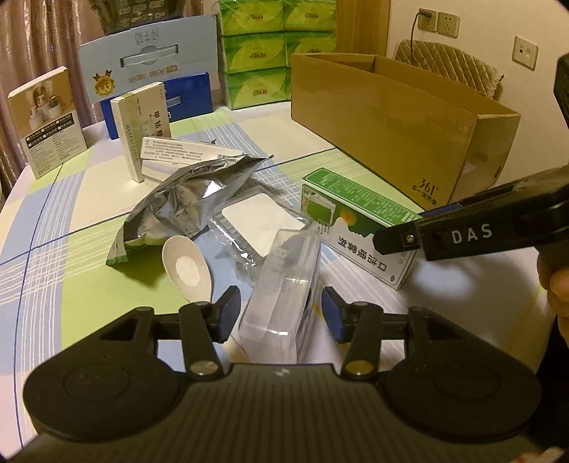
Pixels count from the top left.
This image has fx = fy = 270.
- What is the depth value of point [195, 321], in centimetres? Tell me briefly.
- Point [195, 321] is at a depth of 9 cm.
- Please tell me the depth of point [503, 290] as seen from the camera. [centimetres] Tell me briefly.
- From the lens, point [503, 290] is about 20 cm away.
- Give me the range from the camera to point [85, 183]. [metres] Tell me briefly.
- Along the camera's viewing axis, point [85, 183] is 0.33 m out.
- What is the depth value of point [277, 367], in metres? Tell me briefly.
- Point [277, 367] sits 0.06 m from the camera.
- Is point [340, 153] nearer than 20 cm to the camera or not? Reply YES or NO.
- NO.
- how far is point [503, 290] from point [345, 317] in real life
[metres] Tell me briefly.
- distance from point [345, 317] to point [503, 290] is roughly 0.23 m
